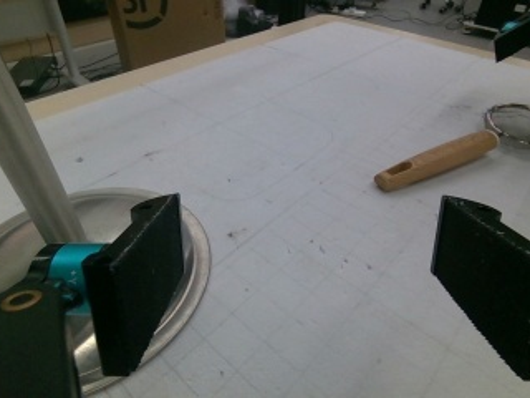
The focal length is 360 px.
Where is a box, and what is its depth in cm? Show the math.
Position in the image: (164, 29)
Endpoints: (115, 34), (224, 34)
Size in pixels = 224 - 115 = 109 px
Real size ~ 52.5 cm
Depth = focal length * real size / size in pixels = 360 * 52.5 / 109 = 173.4 cm
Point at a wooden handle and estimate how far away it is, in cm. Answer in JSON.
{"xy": [467, 148], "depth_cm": 29.3}
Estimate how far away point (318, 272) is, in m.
0.217
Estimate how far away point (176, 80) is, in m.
0.426
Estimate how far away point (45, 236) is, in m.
0.182
